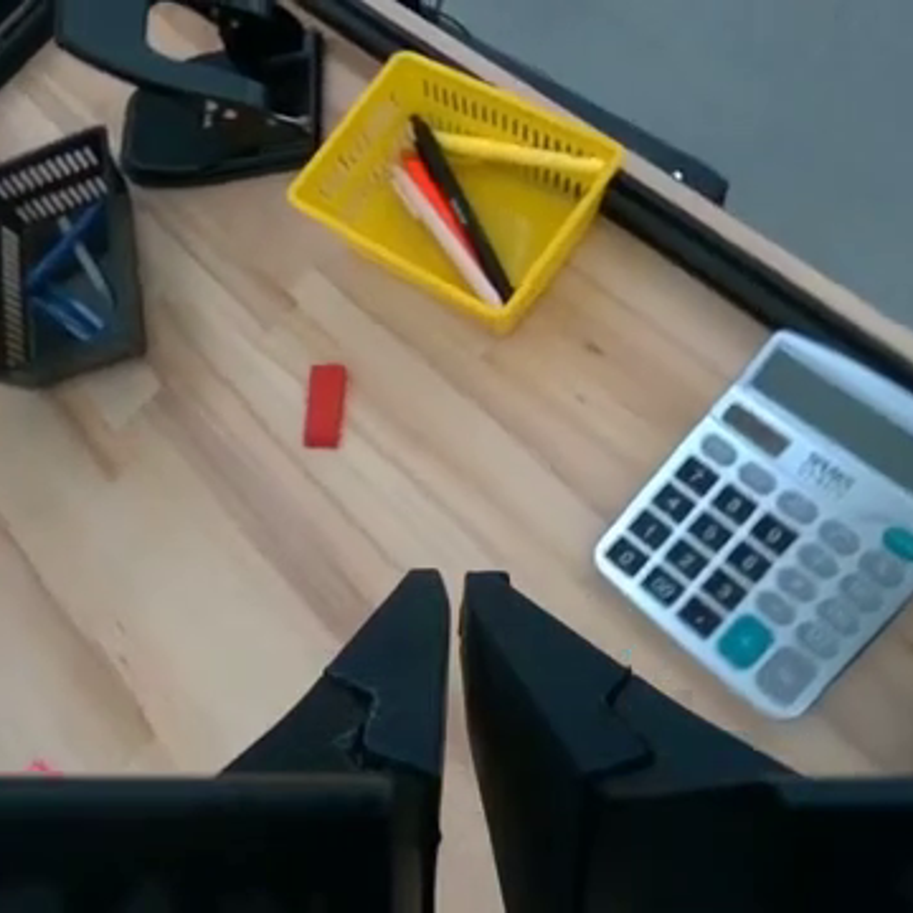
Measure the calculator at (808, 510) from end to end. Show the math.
Real span ≈ 15.0 cm
Opposite edges: (687, 651), (909, 394)
Span in pixels = √((909 − 687)² + (651 − 394)²) = 340 px
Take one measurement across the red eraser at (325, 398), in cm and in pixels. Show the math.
Real span ≈ 5.0 cm
Opposite edges: (321, 448), (329, 365)
Span in pixels = √((329 − 321)² + (448 − 365)²) = 83 px
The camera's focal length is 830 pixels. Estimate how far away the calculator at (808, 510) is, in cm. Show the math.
Distance from the camera = focal length × real span / span in pixels = 830 × 15.0 / 340 = 36.6 cm
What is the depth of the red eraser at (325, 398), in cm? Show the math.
Distance from the camera = focal length × real span / span in pixels = 830 × 5.0 / 83 = 50.0 cm
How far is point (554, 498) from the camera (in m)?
0.434
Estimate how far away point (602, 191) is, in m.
0.424
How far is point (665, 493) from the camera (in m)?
0.400
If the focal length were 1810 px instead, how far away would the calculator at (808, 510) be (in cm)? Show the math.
Distance from the camera = focal length × real span / span in pixels = 1810 × 15.0 / 340 = 79.9 cm
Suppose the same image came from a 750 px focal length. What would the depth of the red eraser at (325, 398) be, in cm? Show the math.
Distance from the camera = focal length × real span / span in pixels = 750 × 5.0 / 83 = 45.2 cm
